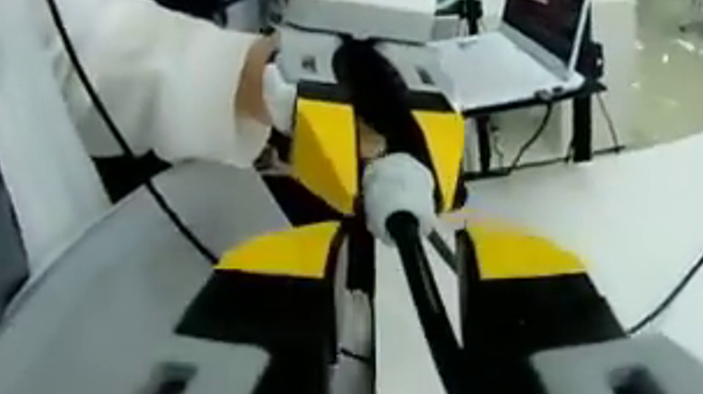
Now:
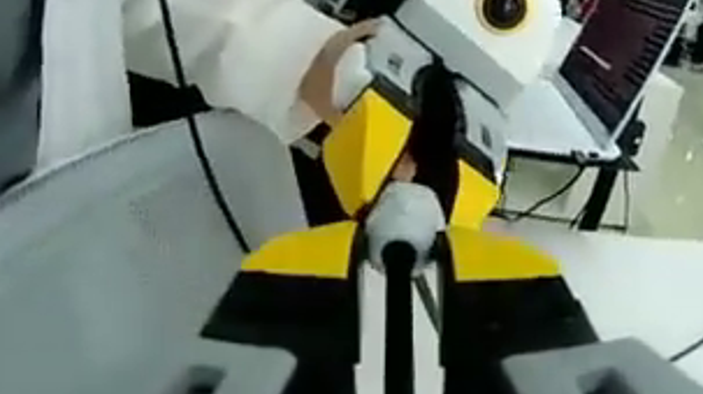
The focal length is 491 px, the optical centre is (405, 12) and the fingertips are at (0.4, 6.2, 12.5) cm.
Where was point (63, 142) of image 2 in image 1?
[48, 239]
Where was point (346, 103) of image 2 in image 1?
[288, 120]
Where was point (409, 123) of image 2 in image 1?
[349, 108]
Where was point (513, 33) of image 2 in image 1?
out of view
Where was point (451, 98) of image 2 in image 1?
[376, 61]
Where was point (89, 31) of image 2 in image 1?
[37, 126]
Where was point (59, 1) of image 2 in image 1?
out of view
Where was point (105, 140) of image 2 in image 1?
[83, 226]
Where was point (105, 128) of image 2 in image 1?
[82, 216]
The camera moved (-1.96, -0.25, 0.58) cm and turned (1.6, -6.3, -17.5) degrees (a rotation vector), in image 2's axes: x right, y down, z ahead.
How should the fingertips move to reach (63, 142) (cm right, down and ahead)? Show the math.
Same point in image 1: (48, 239)
Lens distortion: too large to triangulate
Depth by eye: about 21.0 cm
Right of the camera: about -18.4 cm
Down from the camera: about 7.0 cm
From the fingertips = (right, down, depth) - fingertips = (-18.4, 7.0, 21.0) - (0.4, 6.2, 12.5) = (-18.8, 0.8, 8.5) cm
Between the fingers? no
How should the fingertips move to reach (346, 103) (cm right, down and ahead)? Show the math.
Same point in image 1: (288, 120)
Lens distortion: too large to triangulate
Depth by eye: about 19.7 cm
Right of the camera = (x - centre x) * depth / focal length = (346 - 405) * 19.7 / 491 = -2.4 cm
Down from the camera = (y - centre y) * depth / focal length = (103 - 12) * 19.7 / 491 = 3.7 cm
From the fingertips = (right, down, depth) - fingertips = (-2.4, 3.7, 19.7) - (0.4, 6.2, 12.5) = (-2.8, -2.5, 7.2) cm
Between the fingers? no
